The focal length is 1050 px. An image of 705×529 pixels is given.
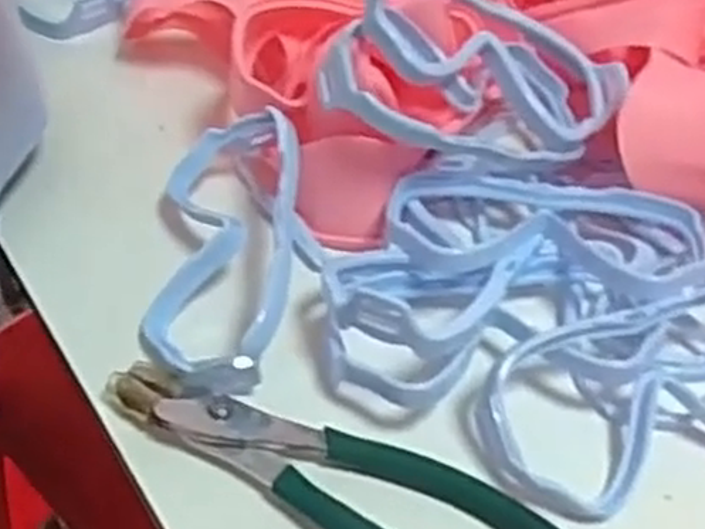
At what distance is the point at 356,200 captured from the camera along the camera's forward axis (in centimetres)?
54.5

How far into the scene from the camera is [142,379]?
1.566 ft

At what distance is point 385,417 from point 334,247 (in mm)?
102

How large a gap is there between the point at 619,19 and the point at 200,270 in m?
0.275

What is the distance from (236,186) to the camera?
0.580m

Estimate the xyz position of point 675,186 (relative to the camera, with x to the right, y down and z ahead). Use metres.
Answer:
(0.157, -0.039, 0.535)

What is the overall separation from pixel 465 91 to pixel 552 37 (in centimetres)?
7.0

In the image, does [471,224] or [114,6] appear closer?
[471,224]

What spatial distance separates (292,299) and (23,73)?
0.615 feet

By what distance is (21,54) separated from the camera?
536 millimetres

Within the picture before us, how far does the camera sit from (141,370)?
481 mm

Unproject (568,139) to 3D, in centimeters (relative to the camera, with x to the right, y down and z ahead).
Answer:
(10.9, -6.4, 55.0)

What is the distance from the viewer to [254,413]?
1.601 ft

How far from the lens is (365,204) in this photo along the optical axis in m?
0.545

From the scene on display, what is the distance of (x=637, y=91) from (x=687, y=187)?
0.172ft

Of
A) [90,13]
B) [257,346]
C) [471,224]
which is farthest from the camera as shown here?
[90,13]

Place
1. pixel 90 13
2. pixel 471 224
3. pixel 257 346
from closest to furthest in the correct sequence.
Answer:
1. pixel 257 346
2. pixel 471 224
3. pixel 90 13

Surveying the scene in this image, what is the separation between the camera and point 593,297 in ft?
1.751

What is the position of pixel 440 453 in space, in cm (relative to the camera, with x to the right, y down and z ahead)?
(3.7, 8.1, 47.4)

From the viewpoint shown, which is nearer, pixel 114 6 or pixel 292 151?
pixel 292 151

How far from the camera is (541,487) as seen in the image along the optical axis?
0.451 metres
